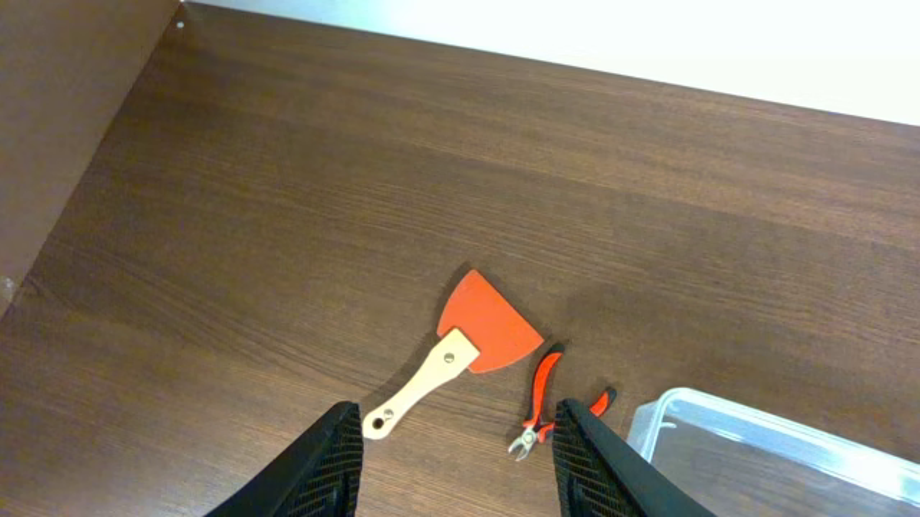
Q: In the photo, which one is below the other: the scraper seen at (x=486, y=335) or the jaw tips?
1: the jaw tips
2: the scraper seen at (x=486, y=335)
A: 1: the jaw tips
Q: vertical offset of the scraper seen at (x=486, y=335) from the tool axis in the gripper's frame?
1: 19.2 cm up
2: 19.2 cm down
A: 2: 19.2 cm down
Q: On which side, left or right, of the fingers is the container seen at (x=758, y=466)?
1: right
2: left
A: 1: right
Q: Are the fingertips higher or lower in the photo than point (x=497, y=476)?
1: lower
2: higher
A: 2: higher
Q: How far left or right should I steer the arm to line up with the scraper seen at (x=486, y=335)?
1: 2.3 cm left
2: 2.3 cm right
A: 2: 2.3 cm right
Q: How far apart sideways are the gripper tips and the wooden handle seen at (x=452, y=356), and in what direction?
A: 1.0 cm left
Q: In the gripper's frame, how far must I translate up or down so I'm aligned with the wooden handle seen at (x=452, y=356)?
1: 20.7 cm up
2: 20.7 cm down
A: 2: 20.7 cm down
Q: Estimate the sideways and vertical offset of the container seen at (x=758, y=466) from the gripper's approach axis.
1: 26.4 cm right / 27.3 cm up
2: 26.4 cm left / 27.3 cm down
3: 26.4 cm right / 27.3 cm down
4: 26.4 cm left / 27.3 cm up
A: 3: 26.4 cm right / 27.3 cm down
